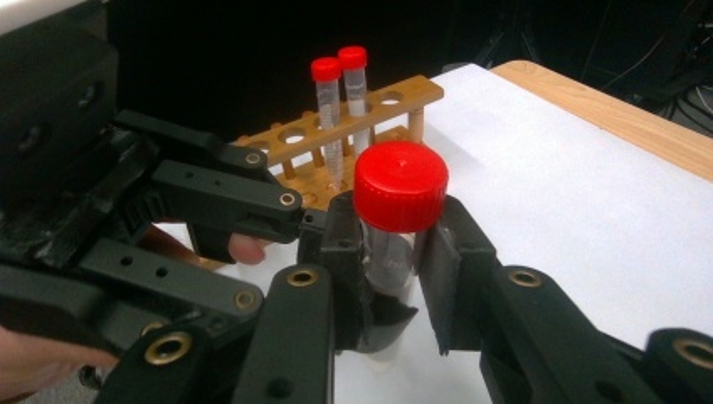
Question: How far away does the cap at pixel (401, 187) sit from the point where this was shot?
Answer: 66 mm.

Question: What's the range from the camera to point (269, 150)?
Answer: 274 mm.

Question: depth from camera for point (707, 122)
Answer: 1336 mm.

